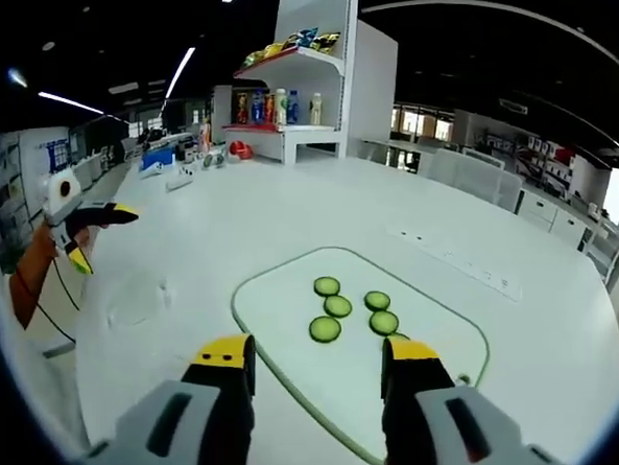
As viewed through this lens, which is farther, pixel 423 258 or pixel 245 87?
pixel 245 87

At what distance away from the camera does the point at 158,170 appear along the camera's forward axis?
82.7cm

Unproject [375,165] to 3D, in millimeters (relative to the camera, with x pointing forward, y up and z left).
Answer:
(1006, 327, -318)

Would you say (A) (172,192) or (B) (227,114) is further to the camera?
(B) (227,114)

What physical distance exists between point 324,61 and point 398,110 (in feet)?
17.929

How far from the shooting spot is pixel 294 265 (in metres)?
0.313

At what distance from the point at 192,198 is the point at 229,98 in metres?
6.993

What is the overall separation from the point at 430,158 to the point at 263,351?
94.73 inches

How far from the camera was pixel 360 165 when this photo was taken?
970 millimetres

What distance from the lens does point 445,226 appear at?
455mm

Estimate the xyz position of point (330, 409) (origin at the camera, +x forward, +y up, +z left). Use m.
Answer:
(0.140, -0.148, -0.015)

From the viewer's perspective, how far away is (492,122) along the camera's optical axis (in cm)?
350.8

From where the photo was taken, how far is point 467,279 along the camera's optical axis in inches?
11.35

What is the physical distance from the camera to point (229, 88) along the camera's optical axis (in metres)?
5.542

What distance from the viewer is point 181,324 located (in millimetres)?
211

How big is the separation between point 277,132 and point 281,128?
1.29 inches

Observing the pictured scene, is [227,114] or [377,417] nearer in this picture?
[377,417]
